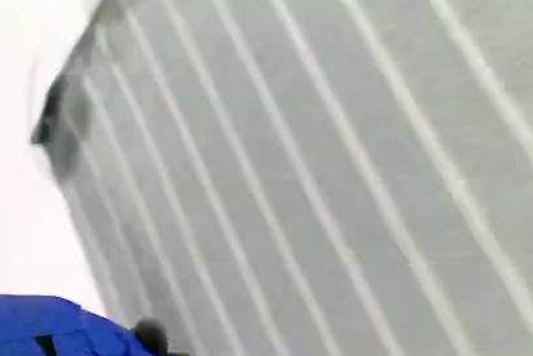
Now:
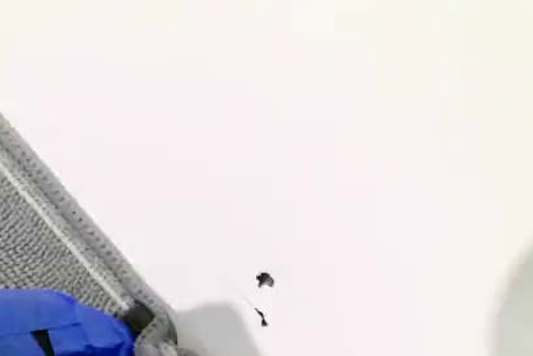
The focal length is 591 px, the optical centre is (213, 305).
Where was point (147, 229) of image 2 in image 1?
out of view
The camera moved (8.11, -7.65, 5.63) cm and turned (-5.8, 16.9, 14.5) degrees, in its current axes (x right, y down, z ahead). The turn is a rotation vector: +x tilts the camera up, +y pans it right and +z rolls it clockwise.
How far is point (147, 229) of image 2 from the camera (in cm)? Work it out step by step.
Match in image 1: out of view, so can't triangulate
Estimated depth: about 13.8 cm
